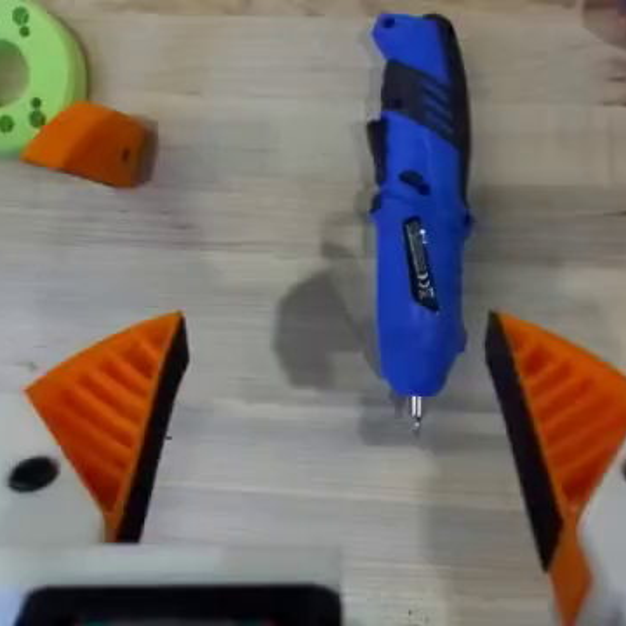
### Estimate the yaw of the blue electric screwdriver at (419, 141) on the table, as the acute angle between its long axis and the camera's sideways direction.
89 degrees

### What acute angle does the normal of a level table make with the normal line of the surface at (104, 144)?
87 degrees

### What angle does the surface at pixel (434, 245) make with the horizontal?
18 degrees

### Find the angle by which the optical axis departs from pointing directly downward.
8 degrees

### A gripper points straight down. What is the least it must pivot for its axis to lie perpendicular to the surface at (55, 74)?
0 degrees

